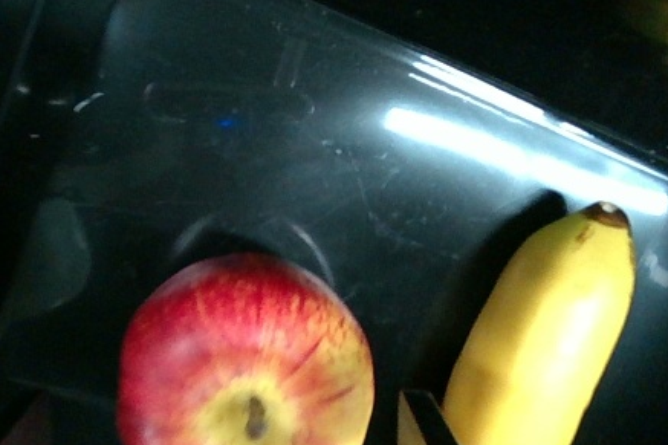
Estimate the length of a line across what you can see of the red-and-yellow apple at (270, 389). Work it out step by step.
True size: about 6.6 cm
Opposite edges: (120, 378), (373, 397)
Apparent size = sqrt((373 - 120)^2 + (397 - 378)^2) = 254 px
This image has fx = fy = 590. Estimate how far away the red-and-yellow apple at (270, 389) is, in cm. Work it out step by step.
Distance = focal length * true size / apparent size = 590 * 6.6 / 254 = 15.3 cm
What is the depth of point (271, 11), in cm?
20.0
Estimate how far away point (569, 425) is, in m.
0.188
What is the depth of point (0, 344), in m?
0.216
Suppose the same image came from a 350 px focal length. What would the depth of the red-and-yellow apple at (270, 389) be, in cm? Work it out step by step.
Distance = focal length * true size / apparent size = 350 * 6.6 / 254 = 9.1 cm
